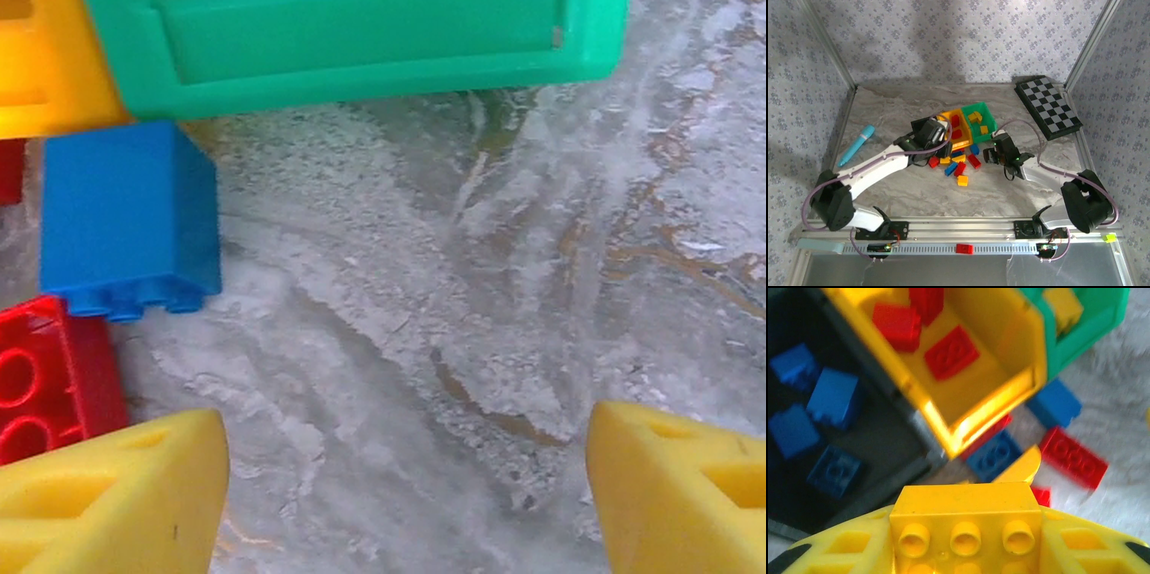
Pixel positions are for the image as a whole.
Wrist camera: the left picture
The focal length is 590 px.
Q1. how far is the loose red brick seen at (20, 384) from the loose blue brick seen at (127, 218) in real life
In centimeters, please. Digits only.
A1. 4.8

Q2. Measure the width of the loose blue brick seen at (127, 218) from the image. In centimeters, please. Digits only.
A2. 4.2

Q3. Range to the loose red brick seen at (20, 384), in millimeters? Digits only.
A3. 140

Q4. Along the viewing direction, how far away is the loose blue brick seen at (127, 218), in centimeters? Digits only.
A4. 13.6

